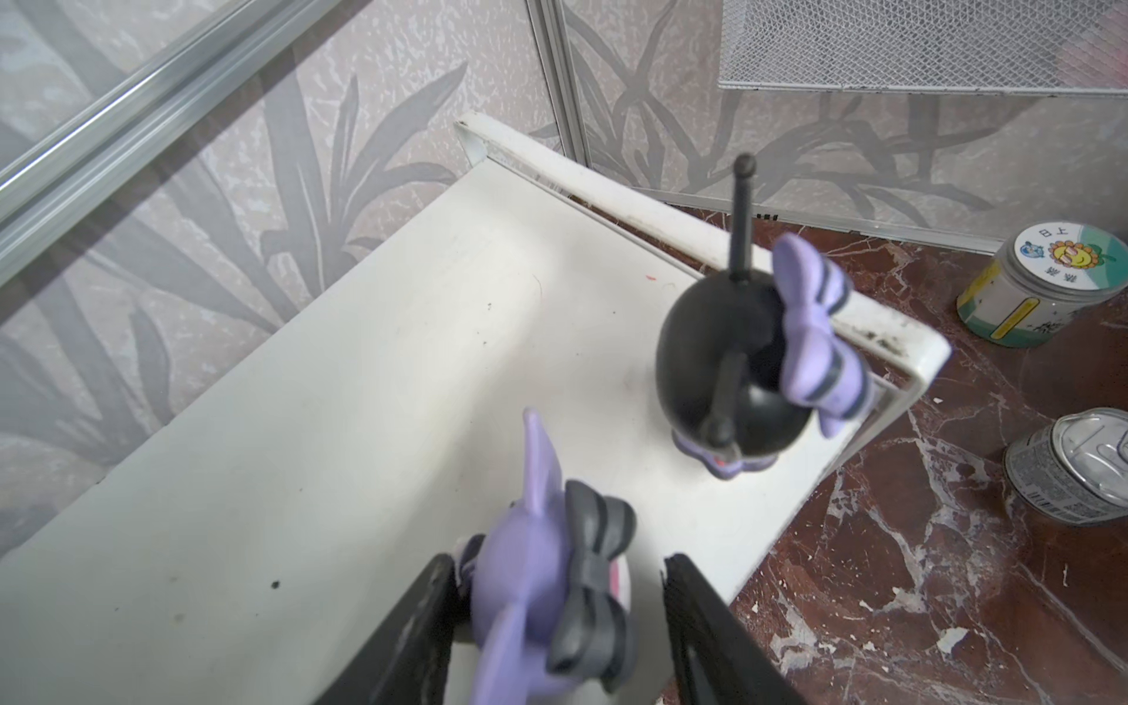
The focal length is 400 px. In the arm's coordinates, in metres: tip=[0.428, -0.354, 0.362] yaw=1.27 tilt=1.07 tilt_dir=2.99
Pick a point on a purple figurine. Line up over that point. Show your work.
Purple figurine: pixel (542, 574)
Spot straight below the gripper: (558, 579)
Offset right in the image ≈ 0.002 m
Offset up in the image ≈ 0.000 m
Image right, in the arm's axes = (cos(yaw), sin(yaw)) = (cos(1.27), sin(1.27)) = (0.296, 0.955)
Image up, in the arm's axes = (-sin(yaw), cos(yaw)) = (-0.955, 0.296)
Move = offset right · image right + offset up · image up = 0.002 · (0.296, 0.955) + 0.000 · (-0.955, 0.296) = (0.001, 0.002) m
Goal = tip + move = (0.428, -0.354) + (0.001, 0.002) = (0.429, -0.352) m
Length of the move = √(0.001² + 0.002²) = 0.002 m
Already lined up (within 0.02 m)? 0.002 < 0.02, so yes
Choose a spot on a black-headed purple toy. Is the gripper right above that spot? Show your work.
Black-headed purple toy: pixel (754, 361)
Spot straight below the gripper: (558, 579)
Offset right in the image ≈ 0.045 m
Offset up in the image ≈ 0.027 m
Image right, in the arm's axes = (cos(yaw), sin(yaw)) = (cos(1.27), sin(1.27)) = (0.296, 0.955)
Image up, in the arm's axes = (-sin(yaw), cos(yaw)) = (-0.955, 0.296)
Move = offset right · image right + offset up · image up = 0.045 · (0.296, 0.955) + 0.027 · (-0.955, 0.296) = (-0.012, 0.051) m
Goal = tip + move = (0.428, -0.354) + (-0.012, 0.051) = (0.416, -0.303) m
Length of the move = √((-0.012)² + 0.051²) = 0.052 m
Lined up (within 0.02 m)? 0.052 ≥ 0.02, so no
